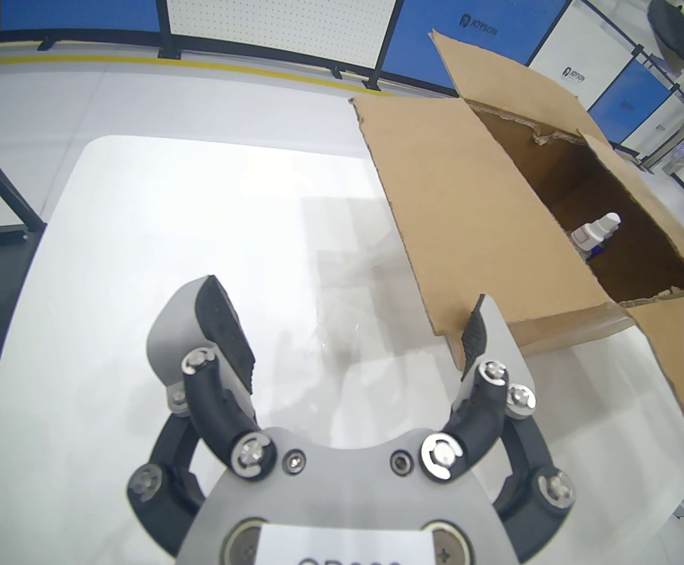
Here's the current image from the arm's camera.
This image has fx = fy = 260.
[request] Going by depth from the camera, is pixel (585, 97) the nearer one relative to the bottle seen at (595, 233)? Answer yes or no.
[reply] No
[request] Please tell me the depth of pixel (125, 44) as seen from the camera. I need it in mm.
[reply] Around 1430 mm
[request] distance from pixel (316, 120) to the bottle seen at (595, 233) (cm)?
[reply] Around 165.8 cm
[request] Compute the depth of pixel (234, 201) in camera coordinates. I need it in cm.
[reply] Around 30.8 cm
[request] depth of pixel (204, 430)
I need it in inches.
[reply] Around 2.6 in
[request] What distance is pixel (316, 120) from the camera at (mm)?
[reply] Around 1560 mm
